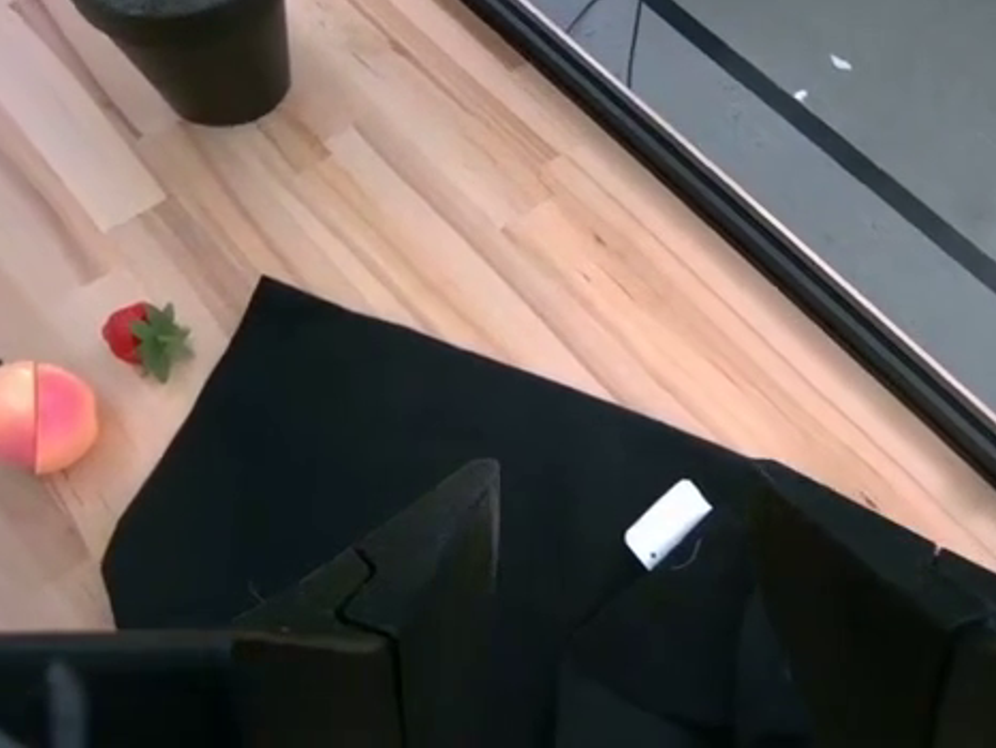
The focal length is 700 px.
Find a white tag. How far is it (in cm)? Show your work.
Pixel: (663, 526)
Opposite edges: (635, 555), (698, 491)
Apparent span = sqrt((698 - 635)**2 + (555 - 491)**2) = 90 px
Real span ~ 4.9 cm
Depth = focal length * real span / apparent span = 700 * 4.9 / 90 = 38.1 cm
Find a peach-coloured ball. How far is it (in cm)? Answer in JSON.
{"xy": [33, 415], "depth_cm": 31.6}
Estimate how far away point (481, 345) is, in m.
0.404
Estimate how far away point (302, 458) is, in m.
0.362
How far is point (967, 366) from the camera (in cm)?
144.1
